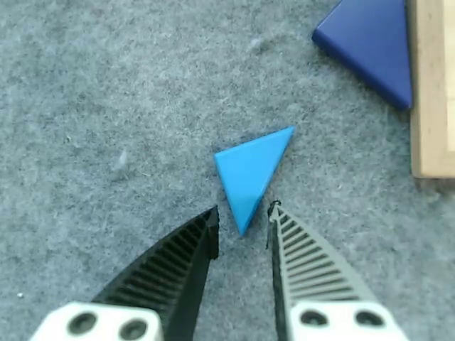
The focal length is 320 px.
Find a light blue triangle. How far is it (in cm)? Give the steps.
Location: (250, 174)
Edges: (214, 155), (269, 182)
Span in the image = sqrt((269 - 214)^2 + (182 - 155)^2) = 61 px
True span ≈ 2.5 cm
Distance from the camera = focal length * true span / span in the image = 320 * 2.5 / 61 = 13.1 cm
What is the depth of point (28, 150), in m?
0.152
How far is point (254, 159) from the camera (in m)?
0.128
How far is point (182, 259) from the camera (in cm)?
10.0
